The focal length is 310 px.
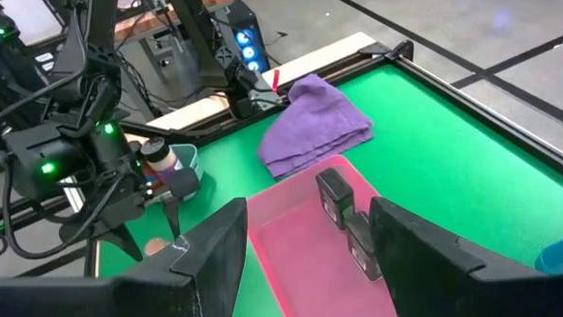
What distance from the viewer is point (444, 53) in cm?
219.7

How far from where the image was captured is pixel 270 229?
1.655 feet

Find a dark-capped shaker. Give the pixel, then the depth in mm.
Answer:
(158, 155), 538 mm

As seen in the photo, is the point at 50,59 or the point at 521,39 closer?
the point at 50,59

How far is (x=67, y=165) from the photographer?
13.97 inches

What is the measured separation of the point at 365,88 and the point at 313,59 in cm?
20.1

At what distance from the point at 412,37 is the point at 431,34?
0.135m

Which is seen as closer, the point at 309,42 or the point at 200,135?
the point at 200,135

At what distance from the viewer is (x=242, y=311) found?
0.426 meters

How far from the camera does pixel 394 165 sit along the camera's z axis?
0.535 m

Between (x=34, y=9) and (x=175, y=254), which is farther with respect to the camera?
(x=34, y=9)

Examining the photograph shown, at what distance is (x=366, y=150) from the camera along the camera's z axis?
572 millimetres

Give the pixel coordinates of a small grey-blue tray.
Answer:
[186, 162]

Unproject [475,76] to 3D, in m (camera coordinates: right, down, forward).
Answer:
(1.238, -0.522, 1.948)

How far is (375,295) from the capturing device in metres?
0.398

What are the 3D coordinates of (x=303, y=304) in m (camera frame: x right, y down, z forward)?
(0.029, 0.194, 0.412)

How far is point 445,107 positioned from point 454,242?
60.7 cm

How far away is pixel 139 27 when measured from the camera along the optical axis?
4.753 ft

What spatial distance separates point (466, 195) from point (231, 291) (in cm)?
48.2
